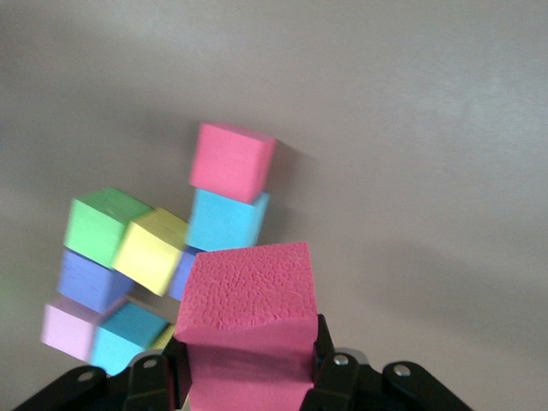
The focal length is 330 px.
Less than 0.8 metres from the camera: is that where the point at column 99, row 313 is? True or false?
True
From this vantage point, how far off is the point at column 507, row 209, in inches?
~12.6 inches
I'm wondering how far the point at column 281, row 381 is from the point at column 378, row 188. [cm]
~24.5 centimetres
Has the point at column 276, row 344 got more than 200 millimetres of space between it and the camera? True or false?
False
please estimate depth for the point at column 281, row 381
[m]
~0.137 metres
